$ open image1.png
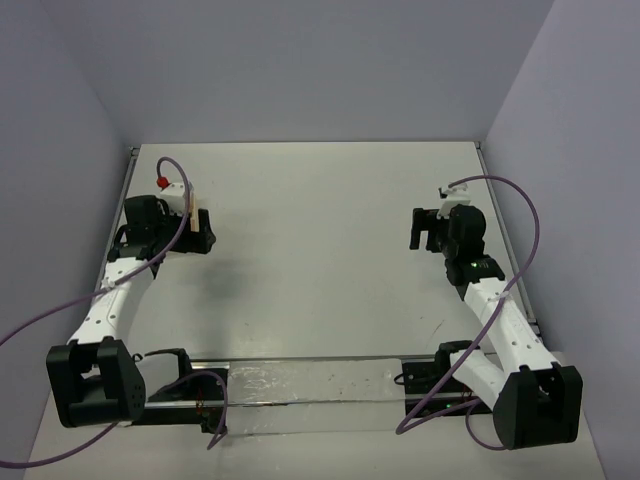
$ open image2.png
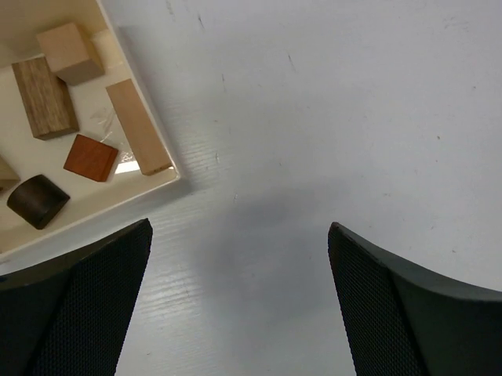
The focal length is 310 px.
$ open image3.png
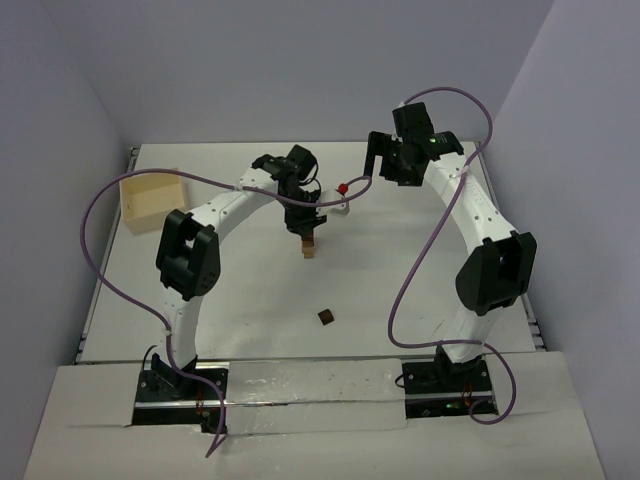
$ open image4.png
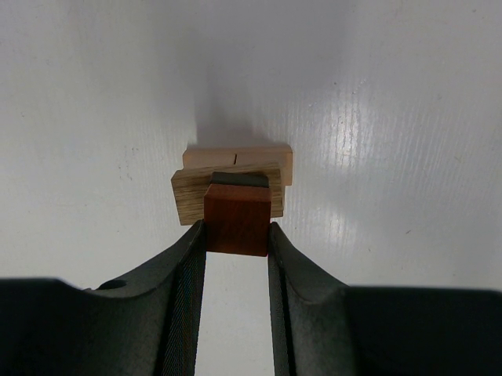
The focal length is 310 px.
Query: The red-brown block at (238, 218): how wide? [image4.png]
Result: It's about 0.030 m across.
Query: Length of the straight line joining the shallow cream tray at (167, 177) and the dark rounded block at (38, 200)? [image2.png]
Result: 0.099 m or so.
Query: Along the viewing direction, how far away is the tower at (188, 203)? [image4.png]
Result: The camera is 0.171 m from the tower at (188, 203).
